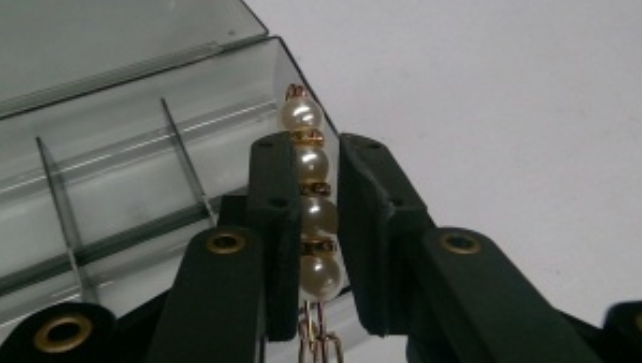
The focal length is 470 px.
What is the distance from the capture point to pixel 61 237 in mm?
203

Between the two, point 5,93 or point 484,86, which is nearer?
point 5,93

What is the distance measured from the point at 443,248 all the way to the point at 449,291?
1.0cm

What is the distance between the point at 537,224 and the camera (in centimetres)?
24.9

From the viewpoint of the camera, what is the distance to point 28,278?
0.631 feet

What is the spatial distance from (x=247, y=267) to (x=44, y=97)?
6.70 inches

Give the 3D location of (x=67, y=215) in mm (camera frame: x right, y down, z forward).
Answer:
(-116, 16, 203)

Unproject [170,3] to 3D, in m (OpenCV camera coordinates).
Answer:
(-0.088, -0.104, 0.262)

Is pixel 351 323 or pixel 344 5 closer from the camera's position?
pixel 351 323

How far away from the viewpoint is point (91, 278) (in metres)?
0.199

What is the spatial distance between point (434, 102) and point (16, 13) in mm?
248

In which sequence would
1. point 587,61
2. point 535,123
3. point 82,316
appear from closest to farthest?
1. point 82,316
2. point 535,123
3. point 587,61

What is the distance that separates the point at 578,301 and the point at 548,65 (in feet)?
0.494

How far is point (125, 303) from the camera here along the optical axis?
7.74 inches

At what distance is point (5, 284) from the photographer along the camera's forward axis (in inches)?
7.46

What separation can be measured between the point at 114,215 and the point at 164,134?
48 mm

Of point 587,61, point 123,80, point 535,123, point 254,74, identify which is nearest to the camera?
point 123,80

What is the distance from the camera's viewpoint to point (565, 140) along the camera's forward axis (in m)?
0.278

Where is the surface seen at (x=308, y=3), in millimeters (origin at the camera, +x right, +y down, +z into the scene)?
(-9, -116, 299)

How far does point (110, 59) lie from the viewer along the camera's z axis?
0.767ft

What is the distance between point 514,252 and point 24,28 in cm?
28.8

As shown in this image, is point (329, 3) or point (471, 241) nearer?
point (471, 241)

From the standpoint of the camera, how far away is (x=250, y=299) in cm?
6.2
